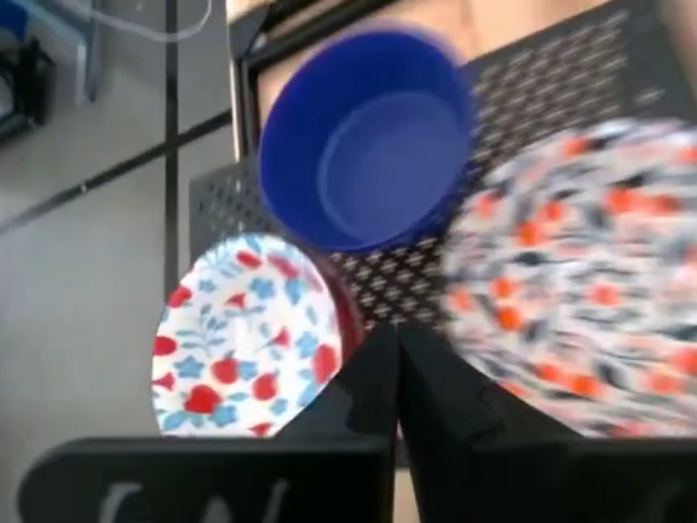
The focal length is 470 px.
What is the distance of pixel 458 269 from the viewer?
0.20 m

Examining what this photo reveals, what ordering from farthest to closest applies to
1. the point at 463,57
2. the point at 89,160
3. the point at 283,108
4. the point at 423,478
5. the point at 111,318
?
the point at 89,160 → the point at 111,318 → the point at 463,57 → the point at 283,108 → the point at 423,478

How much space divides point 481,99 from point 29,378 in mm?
2288

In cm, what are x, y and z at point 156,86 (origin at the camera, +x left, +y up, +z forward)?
(84.2, 76.6, 206.9)

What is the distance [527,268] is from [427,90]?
0.12 meters

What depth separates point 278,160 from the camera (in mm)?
266

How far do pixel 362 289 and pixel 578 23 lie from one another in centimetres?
18.5

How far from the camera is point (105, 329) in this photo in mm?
1825

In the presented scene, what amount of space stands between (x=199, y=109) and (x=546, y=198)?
1903 mm

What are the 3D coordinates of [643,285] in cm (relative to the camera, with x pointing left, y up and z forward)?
(-12.2, -1.0, 19.1)

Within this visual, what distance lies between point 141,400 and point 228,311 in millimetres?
1603

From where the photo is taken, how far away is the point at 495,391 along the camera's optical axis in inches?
2.78

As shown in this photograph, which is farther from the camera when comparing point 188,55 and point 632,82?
point 188,55

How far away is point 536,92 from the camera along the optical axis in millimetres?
252

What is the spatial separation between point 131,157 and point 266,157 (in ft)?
6.59

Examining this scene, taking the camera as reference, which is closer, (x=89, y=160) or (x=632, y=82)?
(x=632, y=82)

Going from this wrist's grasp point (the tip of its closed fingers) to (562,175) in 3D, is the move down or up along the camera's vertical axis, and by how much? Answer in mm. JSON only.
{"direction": "up", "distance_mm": 57}

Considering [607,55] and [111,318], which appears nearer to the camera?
[607,55]

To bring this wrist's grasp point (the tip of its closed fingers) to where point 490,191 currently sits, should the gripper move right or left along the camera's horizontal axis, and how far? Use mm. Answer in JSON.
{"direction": "right", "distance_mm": 47}

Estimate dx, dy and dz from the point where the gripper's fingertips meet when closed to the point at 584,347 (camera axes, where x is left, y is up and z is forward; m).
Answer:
(-0.086, -0.016, 0.084)

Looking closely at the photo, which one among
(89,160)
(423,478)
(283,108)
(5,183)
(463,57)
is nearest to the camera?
(423,478)

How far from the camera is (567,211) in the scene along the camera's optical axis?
0.20 metres

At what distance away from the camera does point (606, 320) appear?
0.639ft

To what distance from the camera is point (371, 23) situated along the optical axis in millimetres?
497

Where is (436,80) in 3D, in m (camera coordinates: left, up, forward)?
(-0.046, 0.095, 0.248)

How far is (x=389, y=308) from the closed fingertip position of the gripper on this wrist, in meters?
0.15

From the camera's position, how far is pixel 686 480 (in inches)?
1.37
